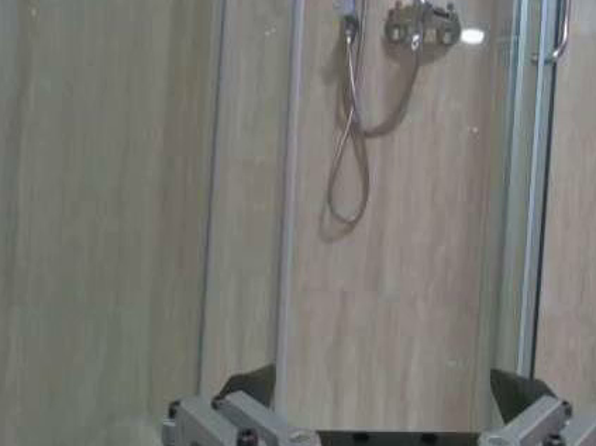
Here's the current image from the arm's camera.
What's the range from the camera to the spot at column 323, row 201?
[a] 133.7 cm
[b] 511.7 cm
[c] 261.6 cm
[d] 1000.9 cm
a
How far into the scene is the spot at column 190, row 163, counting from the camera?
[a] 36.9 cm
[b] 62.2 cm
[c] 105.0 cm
c
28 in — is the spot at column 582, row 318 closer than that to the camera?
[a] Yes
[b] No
b
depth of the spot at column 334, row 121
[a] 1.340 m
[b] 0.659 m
a
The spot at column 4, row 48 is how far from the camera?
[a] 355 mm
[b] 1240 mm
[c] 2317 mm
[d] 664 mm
d
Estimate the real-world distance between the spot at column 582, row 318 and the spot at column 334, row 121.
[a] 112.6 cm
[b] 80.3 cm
b
